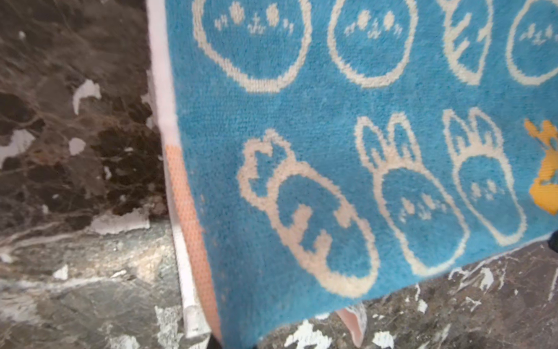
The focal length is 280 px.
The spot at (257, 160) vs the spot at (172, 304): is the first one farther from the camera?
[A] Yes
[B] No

B

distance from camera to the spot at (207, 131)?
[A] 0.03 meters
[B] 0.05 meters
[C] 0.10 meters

C

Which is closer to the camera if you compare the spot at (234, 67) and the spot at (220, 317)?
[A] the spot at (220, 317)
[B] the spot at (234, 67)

A

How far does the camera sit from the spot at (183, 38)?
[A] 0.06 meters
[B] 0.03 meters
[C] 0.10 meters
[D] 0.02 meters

C

